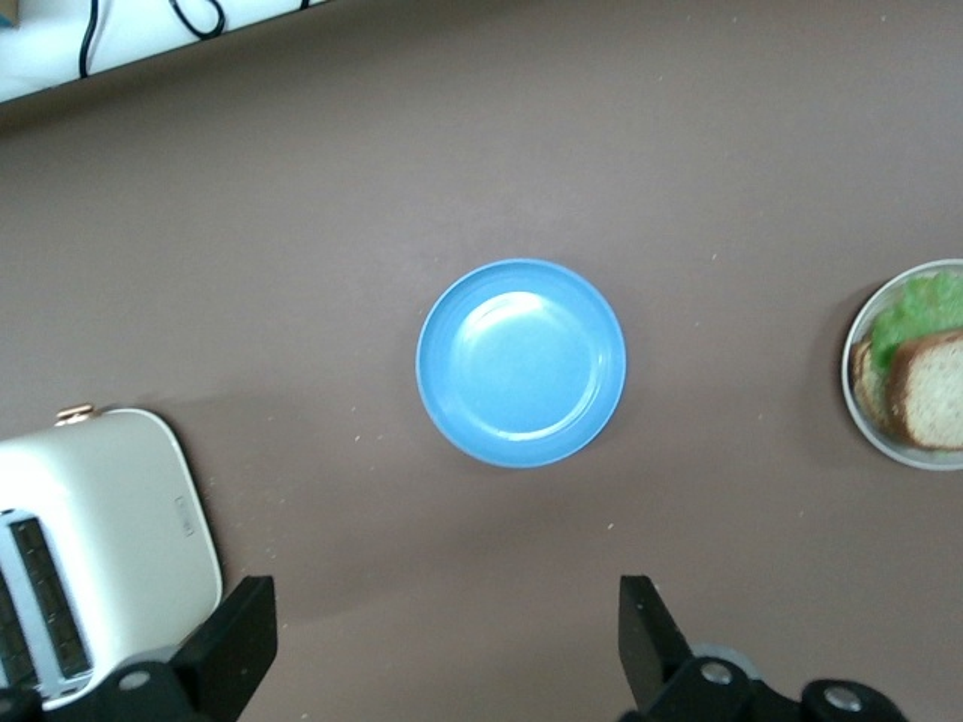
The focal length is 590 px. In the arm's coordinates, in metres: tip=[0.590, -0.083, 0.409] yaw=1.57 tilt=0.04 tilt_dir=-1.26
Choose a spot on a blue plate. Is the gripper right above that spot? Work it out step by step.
Blue plate: pixel (519, 364)
Where the gripper would land: (493, 389)
Error right in the image ≈ 0.026 m
Error up in the image ≈ 0.023 m
Image right, in the arm's axes = (cos(yaw), sin(yaw)) = (cos(1.57), sin(1.57)) = (0.001, 1.000)
Image up, in the arm's axes = (-sin(yaw), cos(yaw)) = (-1.000, 0.001)
Move = error right × image right + error up × image up = 0.026 × (0.001, 1.000) + 0.023 × (-1.000, 0.001) = (-0.023, 0.026) m
Target = tip + move = (0.590, -0.083) + (-0.023, 0.026) = (0.567, -0.057) m
Distance to move = √((-0.023)² + 0.026²) = 0.035 m
Lined up (within 0.02 m)? 0.035 ≥ 0.02, so no
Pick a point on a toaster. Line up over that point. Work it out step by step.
Toaster: pixel (109, 560)
Where the gripper would land: (493, 389)
Error right in the image ≈ -0.297 m
Error up in the image ≈ -0.111 m
Image right, in the arm's axes = (cos(yaw), sin(yaw)) = (cos(1.57), sin(1.57)) = (0.001, 1.000)
Image up, in the arm's axes = (-sin(yaw), cos(yaw)) = (-1.000, 0.001)
Move = error right × image right + error up × image up = -0.297 × (0.001, 1.000) + (-0.111) × (-1.000, 0.001) = (0.111, -0.297) m
Target = tip + move = (0.590, -0.083) + (0.111, -0.297) = (0.701, -0.380) m
Distance to move = √(0.111² + (-0.297)²) = 0.317 m
Lined up before moving (within 0.02 m)? 0.317 ≥ 0.02, so no
